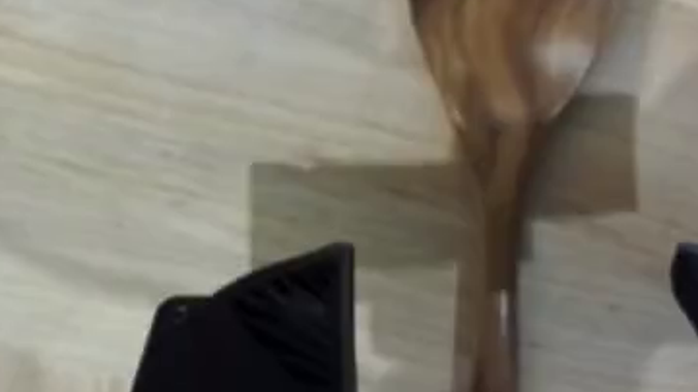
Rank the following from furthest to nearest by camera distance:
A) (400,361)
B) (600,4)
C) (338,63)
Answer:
(400,361), (338,63), (600,4)

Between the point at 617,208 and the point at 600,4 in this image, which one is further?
the point at 617,208

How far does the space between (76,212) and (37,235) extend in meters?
0.017

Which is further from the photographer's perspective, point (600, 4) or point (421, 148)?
point (421, 148)

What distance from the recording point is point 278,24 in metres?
0.235

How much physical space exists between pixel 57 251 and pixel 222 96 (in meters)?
0.081

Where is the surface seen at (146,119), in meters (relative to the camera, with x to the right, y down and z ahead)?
(-0.069, -0.026, 0.241)

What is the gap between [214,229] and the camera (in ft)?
0.820

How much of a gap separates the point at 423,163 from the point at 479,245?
3.6 centimetres

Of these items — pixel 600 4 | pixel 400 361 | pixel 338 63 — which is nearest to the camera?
pixel 600 4

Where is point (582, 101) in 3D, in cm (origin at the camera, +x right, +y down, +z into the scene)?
(8.0, -3.2, 24.3)

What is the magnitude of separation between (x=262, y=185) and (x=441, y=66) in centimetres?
7.3

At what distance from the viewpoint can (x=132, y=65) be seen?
237 millimetres

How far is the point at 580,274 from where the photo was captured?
0.842ft

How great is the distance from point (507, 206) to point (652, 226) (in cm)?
5.8

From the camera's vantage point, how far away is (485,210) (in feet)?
0.795

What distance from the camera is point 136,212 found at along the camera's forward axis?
0.814 ft

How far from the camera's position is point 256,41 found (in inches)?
9.31

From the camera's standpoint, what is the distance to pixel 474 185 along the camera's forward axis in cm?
24.6

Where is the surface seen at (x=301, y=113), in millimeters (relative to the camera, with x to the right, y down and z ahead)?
(-16, -28, 242)

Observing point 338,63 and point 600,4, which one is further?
point 338,63

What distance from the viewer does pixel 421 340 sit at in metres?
0.261

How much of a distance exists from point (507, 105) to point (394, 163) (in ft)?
0.144
